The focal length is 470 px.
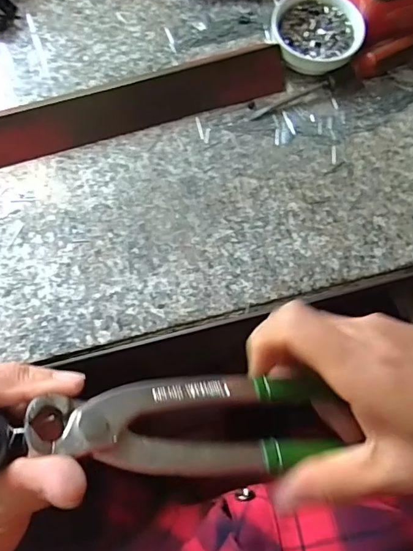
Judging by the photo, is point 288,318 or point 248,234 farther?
point 248,234

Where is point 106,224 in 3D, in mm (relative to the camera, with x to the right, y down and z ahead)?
(-74, -38, 343)

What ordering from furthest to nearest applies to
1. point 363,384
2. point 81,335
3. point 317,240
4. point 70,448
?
point 317,240, point 81,335, point 363,384, point 70,448

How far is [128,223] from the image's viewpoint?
0.34 m

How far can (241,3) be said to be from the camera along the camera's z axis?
16.37 inches

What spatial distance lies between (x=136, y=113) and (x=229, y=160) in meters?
0.08

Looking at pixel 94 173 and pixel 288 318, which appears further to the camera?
pixel 94 173

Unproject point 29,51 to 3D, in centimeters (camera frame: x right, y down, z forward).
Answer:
(-15.2, -19.1, 38.9)

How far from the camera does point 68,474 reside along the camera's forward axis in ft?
0.53

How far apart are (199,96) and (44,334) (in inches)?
8.59

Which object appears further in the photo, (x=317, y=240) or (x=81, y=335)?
(x=317, y=240)

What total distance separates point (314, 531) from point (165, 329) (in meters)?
0.15

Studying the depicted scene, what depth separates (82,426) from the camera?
0.18 meters

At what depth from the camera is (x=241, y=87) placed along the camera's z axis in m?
0.38

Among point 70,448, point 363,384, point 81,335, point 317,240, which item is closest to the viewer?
point 70,448

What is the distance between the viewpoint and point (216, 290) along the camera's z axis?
0.33 meters

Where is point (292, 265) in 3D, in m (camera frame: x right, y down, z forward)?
(0.062, -0.008, 0.344)

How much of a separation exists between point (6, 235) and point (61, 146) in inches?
3.24

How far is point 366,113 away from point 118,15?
0.23 meters

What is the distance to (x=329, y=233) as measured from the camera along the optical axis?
35.3 cm

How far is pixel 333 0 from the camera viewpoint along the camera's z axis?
0.39 metres

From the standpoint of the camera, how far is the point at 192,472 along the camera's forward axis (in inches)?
7.77

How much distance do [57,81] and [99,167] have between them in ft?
0.31
